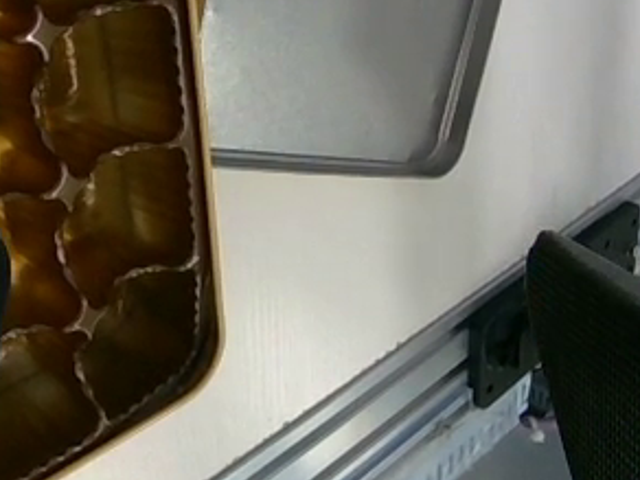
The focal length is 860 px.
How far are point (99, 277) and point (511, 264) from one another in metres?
0.335

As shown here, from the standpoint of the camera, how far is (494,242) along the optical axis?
52.0cm

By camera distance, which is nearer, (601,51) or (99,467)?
(99,467)

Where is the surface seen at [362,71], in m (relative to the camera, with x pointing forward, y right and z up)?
(0.382, 0.019, 0.076)

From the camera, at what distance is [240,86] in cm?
33.3

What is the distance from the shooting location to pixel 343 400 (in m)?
0.456

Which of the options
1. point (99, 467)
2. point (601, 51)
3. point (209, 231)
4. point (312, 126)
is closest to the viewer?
point (209, 231)

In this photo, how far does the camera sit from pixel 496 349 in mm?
543

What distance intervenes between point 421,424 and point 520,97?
198 mm

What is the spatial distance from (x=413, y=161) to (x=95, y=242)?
19.7cm

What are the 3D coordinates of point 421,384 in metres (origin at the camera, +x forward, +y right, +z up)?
(0.508, 0.058, -0.082)

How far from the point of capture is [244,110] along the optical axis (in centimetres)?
33.9

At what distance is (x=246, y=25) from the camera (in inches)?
12.75

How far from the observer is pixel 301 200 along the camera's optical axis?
38.2cm

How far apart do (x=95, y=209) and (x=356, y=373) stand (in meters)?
0.209

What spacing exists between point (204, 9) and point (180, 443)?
7.29 inches

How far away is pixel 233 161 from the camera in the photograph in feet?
1.126

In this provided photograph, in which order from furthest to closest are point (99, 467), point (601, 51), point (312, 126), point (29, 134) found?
point (601, 51) → point (312, 126) → point (99, 467) → point (29, 134)

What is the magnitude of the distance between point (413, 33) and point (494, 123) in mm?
100

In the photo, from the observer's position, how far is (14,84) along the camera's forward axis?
0.761ft

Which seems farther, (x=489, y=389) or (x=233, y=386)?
(x=489, y=389)

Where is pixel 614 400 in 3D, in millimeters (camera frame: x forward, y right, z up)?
(117, 39, -21)
